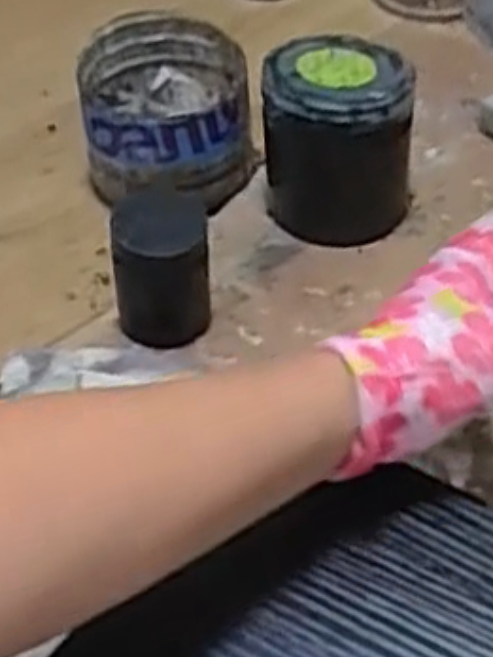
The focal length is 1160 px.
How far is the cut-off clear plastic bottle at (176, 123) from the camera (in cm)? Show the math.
Edge pixels: (206, 20), (207, 211)
Real span ≈ 11.6 cm
Span in the image = √((207 − 206)² + (211 − 20)²) = 191 px
Depth = focal length × real span ÷ span in the image = 1160 × 11.6 ÷ 191 = 70.5 cm
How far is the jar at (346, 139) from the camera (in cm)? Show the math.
Edge pixels: (339, 33), (341, 247)
Real span ≈ 12.4 cm
Span in the image = √((341 − 339)² + (247 − 33)²) = 214 px
Depth = focal length × real span ÷ span in the image = 1160 × 12.4 ÷ 214 = 67.2 cm
